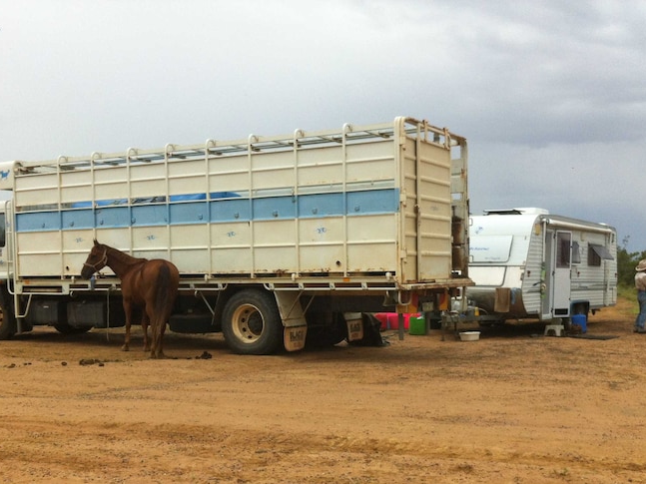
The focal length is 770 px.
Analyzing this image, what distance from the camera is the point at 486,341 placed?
49.2 feet

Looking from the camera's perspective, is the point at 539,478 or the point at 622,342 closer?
the point at 539,478

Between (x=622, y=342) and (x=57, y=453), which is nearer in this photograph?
(x=57, y=453)

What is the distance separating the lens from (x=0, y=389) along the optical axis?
9121mm

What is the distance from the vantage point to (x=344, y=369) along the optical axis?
10918 mm

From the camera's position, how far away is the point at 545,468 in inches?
216

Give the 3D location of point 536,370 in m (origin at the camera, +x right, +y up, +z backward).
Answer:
(2.99, -1.80, -10.67)

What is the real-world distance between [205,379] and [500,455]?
5.04 meters

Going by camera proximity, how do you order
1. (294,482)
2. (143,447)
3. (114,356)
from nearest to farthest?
(294,482), (143,447), (114,356)

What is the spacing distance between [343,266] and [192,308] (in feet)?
11.4

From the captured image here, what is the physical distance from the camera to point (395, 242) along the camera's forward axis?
434 inches

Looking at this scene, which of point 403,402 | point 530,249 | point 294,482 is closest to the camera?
point 294,482

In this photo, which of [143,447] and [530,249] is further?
[530,249]

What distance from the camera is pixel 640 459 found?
18.8 feet

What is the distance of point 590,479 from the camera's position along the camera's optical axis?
17.1ft

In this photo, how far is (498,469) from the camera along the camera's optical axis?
548 cm

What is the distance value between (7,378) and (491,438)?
6639 millimetres

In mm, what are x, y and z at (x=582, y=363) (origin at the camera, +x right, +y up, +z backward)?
(3927, -1842, -11506)

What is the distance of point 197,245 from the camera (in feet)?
42.5

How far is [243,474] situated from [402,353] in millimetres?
7832

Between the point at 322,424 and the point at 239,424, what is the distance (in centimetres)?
76

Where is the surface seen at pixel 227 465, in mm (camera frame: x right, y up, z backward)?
(-702, -1639, -5624)

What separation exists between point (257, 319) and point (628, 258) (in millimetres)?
41515
